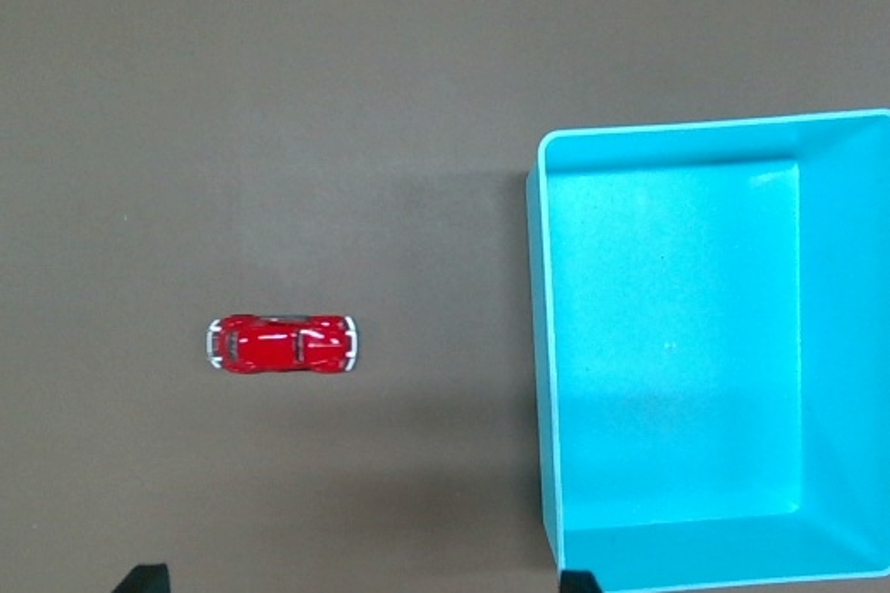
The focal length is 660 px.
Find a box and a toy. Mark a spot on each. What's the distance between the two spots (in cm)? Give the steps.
Box: pixel (851, 344), depth ≈ 48.5 cm
Toy: pixel (284, 344), depth ≈ 51.6 cm
Gap across the image ≈ 42.5 cm
Depth gap = 51.6 - 48.5 = 3.1 cm
Straight-line distance = sqrt(gap across the image^2 + depth gap^2) = sqrt(42.5^2 + 3.1^2) = 42.6 cm
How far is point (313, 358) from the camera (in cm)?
52.0
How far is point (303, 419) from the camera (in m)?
0.549
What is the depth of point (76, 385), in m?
0.545
